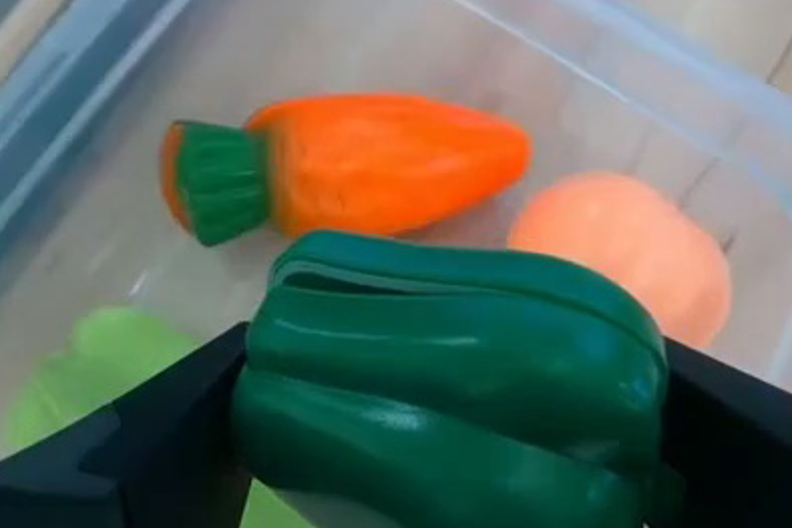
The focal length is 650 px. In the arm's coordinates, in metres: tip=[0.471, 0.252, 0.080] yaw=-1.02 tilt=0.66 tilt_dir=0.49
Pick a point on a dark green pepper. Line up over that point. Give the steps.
Dark green pepper: pixel (453, 392)
Spot straight below the gripper: (428, 349)
Error right in the picture ≈ -0.002 m
Error up in the picture ≈ -0.009 m
Picture right, in the arm's axes = (cos(yaw), sin(yaw)) = (cos(-1.02), sin(-1.02)) = (0.523, -0.852)
Picture up, in the arm's axes = (-sin(yaw), cos(yaw)) = (0.852, 0.523)
Move = error right · picture right + error up · picture up = -0.002 · (0.523, -0.852) + (-0.009) · (0.852, 0.523) = (-0.009, -0.003) m
Goal = tip + move = (0.471, 0.252) + (-0.009, -0.003) = (0.462, 0.249) m
Length of the move = √((-0.009)² + (-0.003)²) = 0.009 m
Lined up to begin with (within 0.02 m)? 0.009 < 0.02, so yes
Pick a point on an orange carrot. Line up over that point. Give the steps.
Orange carrot: pixel (352, 169)
Spot straight below the gripper: (428, 349)
Error right in the picture ≈ -0.012 m
Error up in the picture ≈ 0.047 m
Picture right, in the arm's axes = (cos(yaw), sin(yaw)) = (cos(-1.02), sin(-1.02)) = (0.523, -0.852)
Picture up, in the arm's axes = (-sin(yaw), cos(yaw)) = (0.852, 0.523)
Move = error right · picture right + error up · picture up = -0.012 · (0.523, -0.852) + 0.047 · (0.852, 0.523) = (0.034, 0.035) m
Goal = tip + move = (0.471, 0.252) + (0.034, 0.035) = (0.505, 0.287) m
Length of the move = √(0.034² + 0.035²) = 0.049 m
Lined up to begin with (within 0.02 m)? 0.049 ≥ 0.02, so no
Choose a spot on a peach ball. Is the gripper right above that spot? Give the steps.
Peach ball: pixel (618, 259)
Spot straight below the gripper: (428, 349)
Error right in the picture ≈ 0.046 m
Error up in the picture ≈ 0.023 m
Picture right, in the arm's axes = (cos(yaw), sin(yaw)) = (cos(-1.02), sin(-1.02)) = (0.523, -0.852)
Picture up, in the arm's axes = (-sin(yaw), cos(yaw)) = (0.852, 0.523)
Move = error right · picture right + error up · picture up = 0.046 · (0.523, -0.852) + 0.023 · (0.852, 0.523) = (0.044, -0.027) m
Goal = tip + move = (0.471, 0.252) + (0.044, -0.027) = (0.515, 0.225) m
Length of the move = √(0.044² + (-0.027)²) = 0.052 m
Lined up (within 0.02 m)? 0.052 ≥ 0.02, so no
